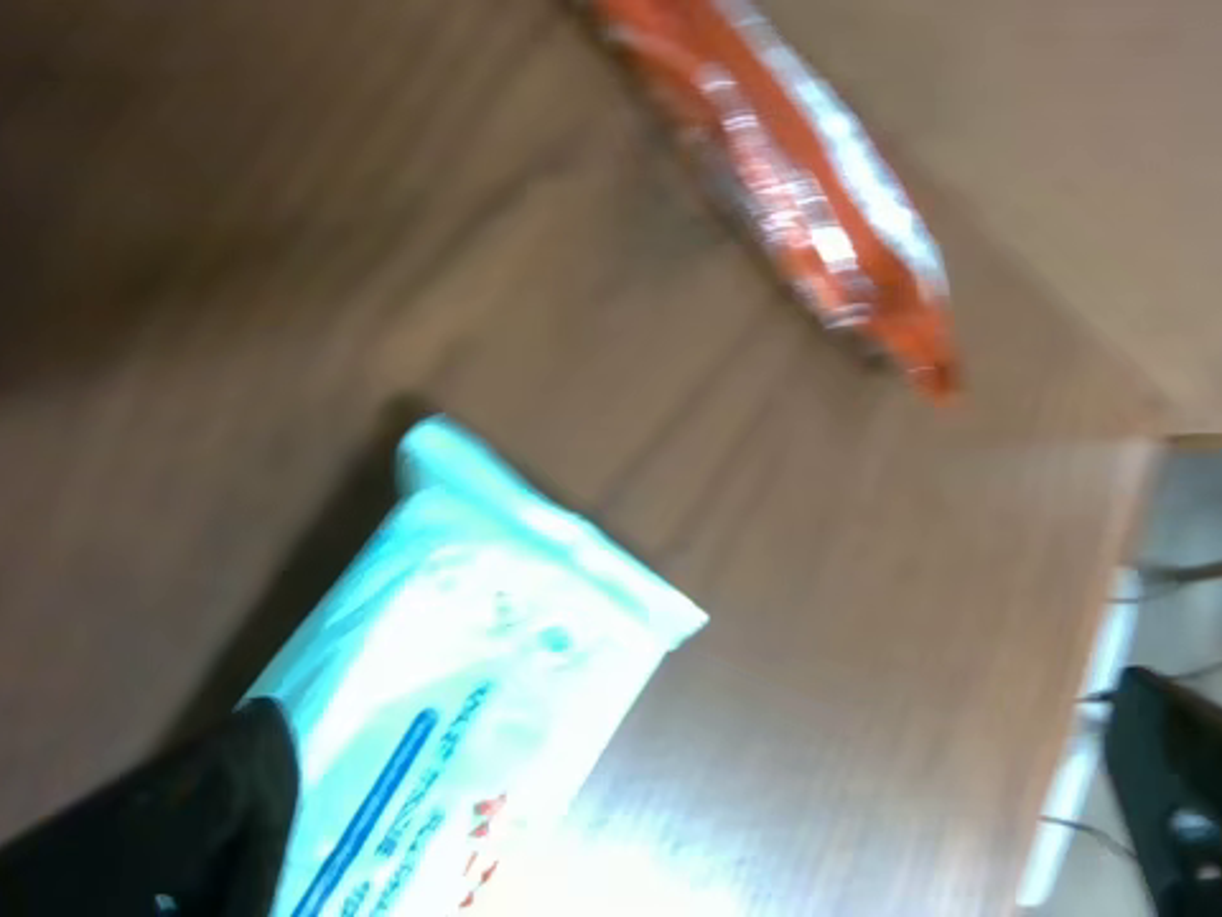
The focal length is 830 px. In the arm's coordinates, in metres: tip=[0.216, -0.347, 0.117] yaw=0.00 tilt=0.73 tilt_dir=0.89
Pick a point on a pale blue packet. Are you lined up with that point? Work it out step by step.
Pale blue packet: pixel (467, 686)
Spot straight below the gripper: (448, 653)
Offset right in the picture ≈ 0.005 m
Offset up in the picture ≈ -0.008 m
Picture right, in the arm's axes = (cos(yaw), sin(yaw)) = (cos(0.00), sin(0.00)) = (1.000, 0.000)
Picture up, in the arm's axes = (-sin(yaw), cos(yaw)) = (0.000, 1.000)
Move = offset right × picture right + offset up × picture up = 0.005 × (1.000, 0.000) + (-0.008) × (0.000, 1.000) = (0.005, -0.008) m
Goal = tip + move = (0.216, -0.347) + (0.005, -0.008) = (0.221, -0.355) m
Length of the move = √(0.005² + (-0.008)²) = 0.009 m
Lined up (within 0.02 m)? 0.009 < 0.02, so yes
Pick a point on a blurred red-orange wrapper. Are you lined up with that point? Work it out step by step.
Blurred red-orange wrapper: pixel (772, 156)
Spot straight below the gripper: (448, 653)
Offset right in the picture ≈ 0.090 m
Offset up in the picture ≈ 0.142 m
Picture right, in the arm's axes = (cos(yaw), sin(yaw)) = (cos(0.00), sin(0.00)) = (1.000, 0.000)
Picture up, in the arm's axes = (-sin(yaw), cos(yaw)) = (0.000, 1.000)
Move = offset right × picture right + offset up × picture up = 0.090 × (1.000, 0.000) + 0.142 × (0.000, 1.000) = (0.090, 0.142) m
Goal = tip + move = (0.216, -0.347) + (0.090, 0.142) = (0.306, -0.205) m
Length of the move = √(0.090² + 0.142²) = 0.168 m
Lined up (within 0.02 m)? 0.168 ≥ 0.02, so no
